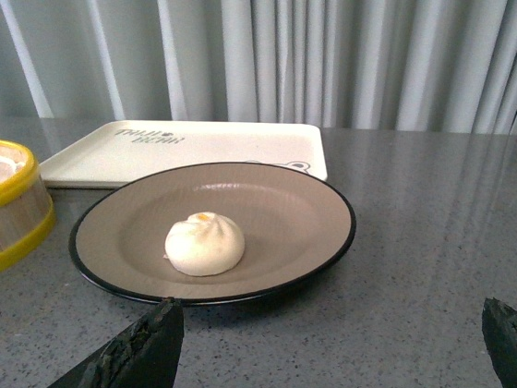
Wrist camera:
- gripper lateral delta to the bun near <204, 244>: Left: 73 mm
- the basket near <18, 208> left-right relation to gripper: Left
- jaw tip to the plate near <295, 212> distance: 248 mm
- gripper approach offset of the basket near <18, 208>: 211 mm
